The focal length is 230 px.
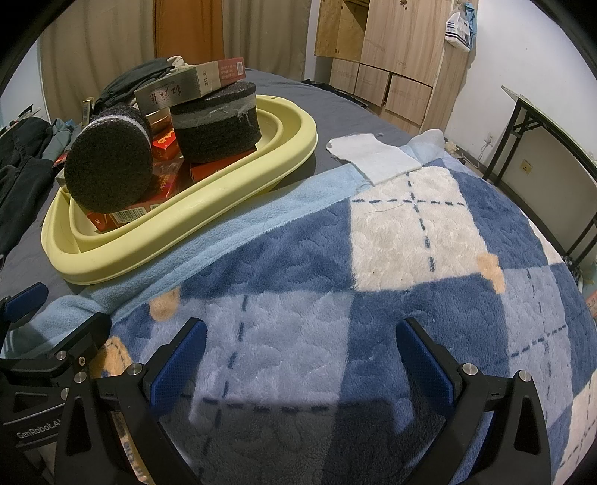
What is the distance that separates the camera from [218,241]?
0.447 feet

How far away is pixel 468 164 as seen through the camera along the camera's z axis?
1.351 m

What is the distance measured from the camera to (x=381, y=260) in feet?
0.421

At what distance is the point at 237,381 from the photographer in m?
0.090

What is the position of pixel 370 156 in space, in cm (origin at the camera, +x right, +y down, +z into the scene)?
(6.5, -9.6, 19.6)

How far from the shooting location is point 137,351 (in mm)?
95

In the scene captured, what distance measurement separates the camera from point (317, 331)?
0.105 m

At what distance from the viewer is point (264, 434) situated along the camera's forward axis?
7.6 centimetres

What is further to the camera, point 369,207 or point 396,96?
point 396,96

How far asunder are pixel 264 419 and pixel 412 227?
14.2cm

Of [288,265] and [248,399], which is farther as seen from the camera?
[288,265]

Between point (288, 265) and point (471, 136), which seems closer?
point (288, 265)

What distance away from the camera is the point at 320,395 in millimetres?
87

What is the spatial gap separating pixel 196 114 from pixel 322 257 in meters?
0.153

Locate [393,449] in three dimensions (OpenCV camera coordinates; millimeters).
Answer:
(40, 82, 70)

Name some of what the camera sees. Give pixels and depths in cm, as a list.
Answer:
- blue checked fleece blanket [392, 261]: 12.8 cm

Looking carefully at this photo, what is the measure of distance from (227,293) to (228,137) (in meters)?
0.140

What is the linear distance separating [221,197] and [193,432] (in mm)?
139
